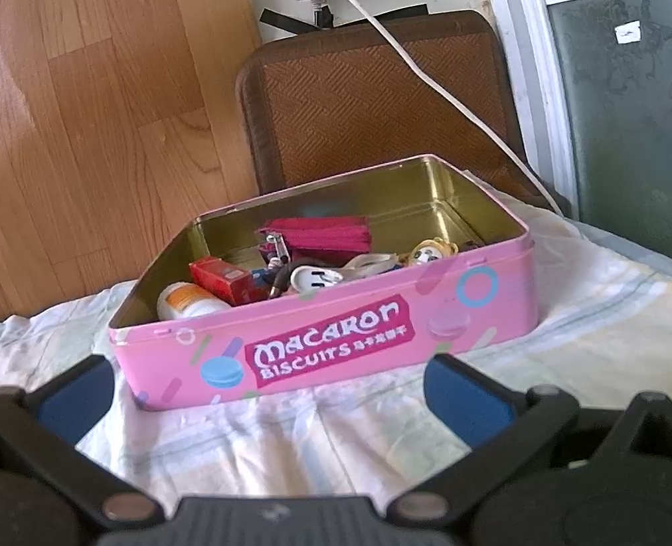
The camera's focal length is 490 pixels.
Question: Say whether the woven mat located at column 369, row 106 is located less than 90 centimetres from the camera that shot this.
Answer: Yes

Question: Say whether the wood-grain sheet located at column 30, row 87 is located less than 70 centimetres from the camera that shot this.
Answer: Yes

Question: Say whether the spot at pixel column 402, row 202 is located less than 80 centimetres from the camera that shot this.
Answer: Yes

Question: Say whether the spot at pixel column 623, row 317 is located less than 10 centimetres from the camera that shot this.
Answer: No

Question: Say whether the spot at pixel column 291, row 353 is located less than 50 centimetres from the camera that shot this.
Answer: Yes

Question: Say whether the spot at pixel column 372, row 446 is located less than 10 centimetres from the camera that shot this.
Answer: No

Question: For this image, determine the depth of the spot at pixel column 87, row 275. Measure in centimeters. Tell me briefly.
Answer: I'd say 59.7 centimetres.

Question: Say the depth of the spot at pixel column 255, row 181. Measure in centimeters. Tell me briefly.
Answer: Roughly 60.3 centimetres.

